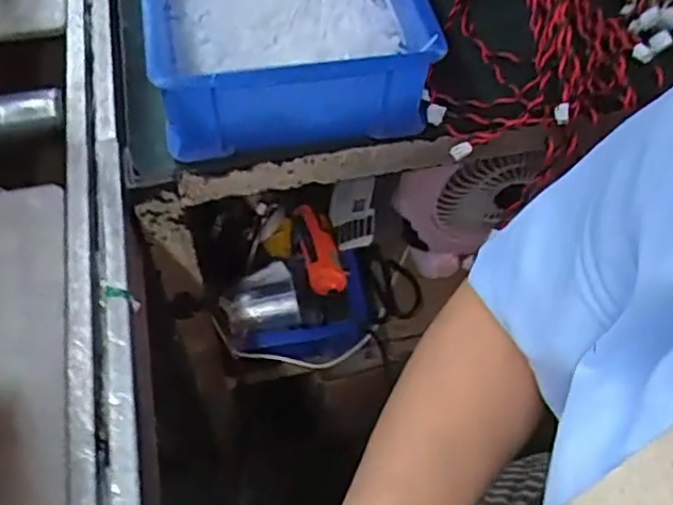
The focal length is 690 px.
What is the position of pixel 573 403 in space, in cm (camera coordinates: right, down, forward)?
(10.5, 6.7, 30.7)

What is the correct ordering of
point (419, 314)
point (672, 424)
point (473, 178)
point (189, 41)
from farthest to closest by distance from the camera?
1. point (419, 314)
2. point (473, 178)
3. point (189, 41)
4. point (672, 424)

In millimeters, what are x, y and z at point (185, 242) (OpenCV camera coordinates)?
(-127, -9, 579)

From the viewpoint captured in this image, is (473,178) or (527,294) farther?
(473,178)

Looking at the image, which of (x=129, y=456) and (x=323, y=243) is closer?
(x=129, y=456)

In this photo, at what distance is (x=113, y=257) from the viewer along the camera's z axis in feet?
1.564

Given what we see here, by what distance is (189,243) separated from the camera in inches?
23.01

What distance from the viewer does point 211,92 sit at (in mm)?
464

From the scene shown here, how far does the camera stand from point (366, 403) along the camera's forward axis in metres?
1.009

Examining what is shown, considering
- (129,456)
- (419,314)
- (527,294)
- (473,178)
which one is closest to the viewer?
(527,294)

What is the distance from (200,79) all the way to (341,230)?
41.8cm

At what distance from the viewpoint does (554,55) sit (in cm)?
56.4

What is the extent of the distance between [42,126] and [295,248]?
37.0 centimetres

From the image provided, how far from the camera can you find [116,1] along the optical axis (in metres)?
0.619

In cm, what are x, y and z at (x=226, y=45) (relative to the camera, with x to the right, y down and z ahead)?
(-8.8, -16.5, 54.7)

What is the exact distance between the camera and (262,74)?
45.4 centimetres

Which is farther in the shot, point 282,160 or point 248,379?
point 248,379

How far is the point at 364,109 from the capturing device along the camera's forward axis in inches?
20.72

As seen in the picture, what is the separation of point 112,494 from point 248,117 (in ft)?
0.862

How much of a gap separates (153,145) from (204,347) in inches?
11.85

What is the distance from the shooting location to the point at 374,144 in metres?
0.540

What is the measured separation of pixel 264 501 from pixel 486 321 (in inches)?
32.97

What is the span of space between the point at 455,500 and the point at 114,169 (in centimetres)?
35.8
